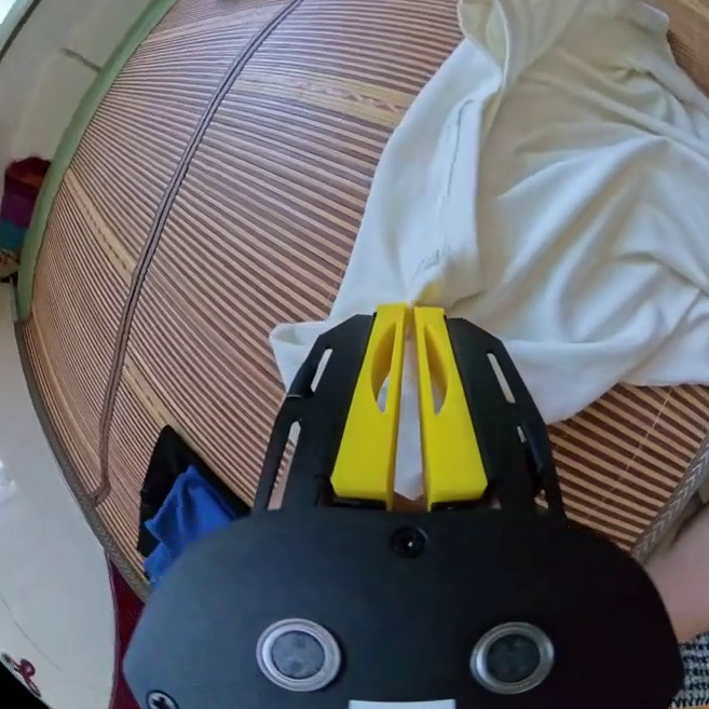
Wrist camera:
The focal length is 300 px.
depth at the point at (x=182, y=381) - 429 mm.
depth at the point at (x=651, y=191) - 164 mm.
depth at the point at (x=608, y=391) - 222 mm.
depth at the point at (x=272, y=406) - 362 mm.
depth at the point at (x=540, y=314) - 228 mm.
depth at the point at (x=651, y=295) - 189 mm.
